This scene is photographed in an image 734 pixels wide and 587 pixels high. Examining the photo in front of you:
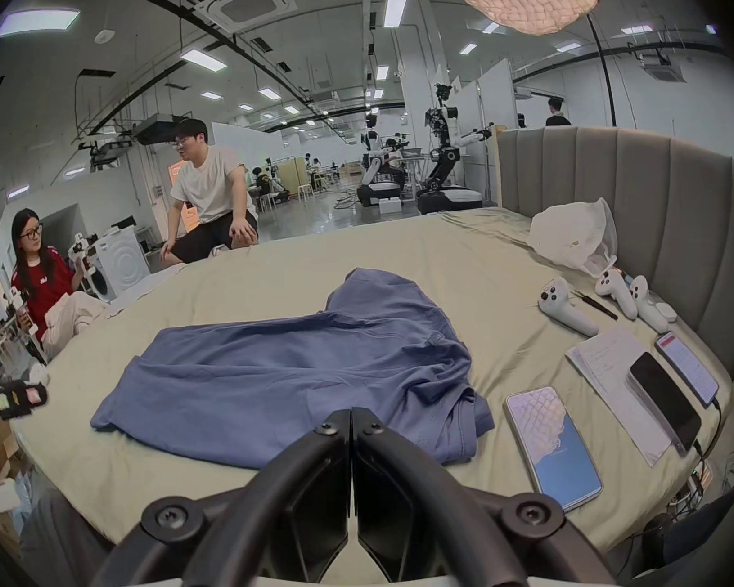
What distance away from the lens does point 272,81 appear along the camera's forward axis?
5.124m

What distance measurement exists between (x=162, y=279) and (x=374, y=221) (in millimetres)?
2620

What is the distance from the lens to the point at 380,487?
68 mm

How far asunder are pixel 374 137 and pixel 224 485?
426.7 cm

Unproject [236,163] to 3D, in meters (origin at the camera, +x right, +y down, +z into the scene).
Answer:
(-0.741, -0.754, 1.228)

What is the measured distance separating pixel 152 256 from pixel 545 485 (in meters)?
7.312

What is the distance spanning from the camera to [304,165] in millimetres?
5967

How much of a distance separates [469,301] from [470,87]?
12.387ft

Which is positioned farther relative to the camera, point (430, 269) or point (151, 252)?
point (151, 252)

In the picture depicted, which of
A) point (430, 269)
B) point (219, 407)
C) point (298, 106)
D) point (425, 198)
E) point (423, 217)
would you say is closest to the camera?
point (219, 407)

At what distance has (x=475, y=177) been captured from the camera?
3416mm

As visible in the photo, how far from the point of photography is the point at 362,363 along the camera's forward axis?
358mm

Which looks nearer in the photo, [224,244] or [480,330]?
[480,330]

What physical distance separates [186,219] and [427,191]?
264.85 inches

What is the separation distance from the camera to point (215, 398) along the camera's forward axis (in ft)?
1.048

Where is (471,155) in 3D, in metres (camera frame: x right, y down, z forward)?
(1.558, -2.035, 3.254)

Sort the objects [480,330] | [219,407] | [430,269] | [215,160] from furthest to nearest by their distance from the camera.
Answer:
[215,160]
[430,269]
[480,330]
[219,407]

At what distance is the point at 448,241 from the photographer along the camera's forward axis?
73.3 cm

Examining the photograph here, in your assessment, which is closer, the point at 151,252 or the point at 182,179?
the point at 182,179

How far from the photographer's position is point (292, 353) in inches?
15.51

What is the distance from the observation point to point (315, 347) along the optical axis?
0.401 meters

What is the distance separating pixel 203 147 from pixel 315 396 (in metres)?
1.528

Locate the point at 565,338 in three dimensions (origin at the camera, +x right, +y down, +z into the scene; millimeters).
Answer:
(310, 68, 319)
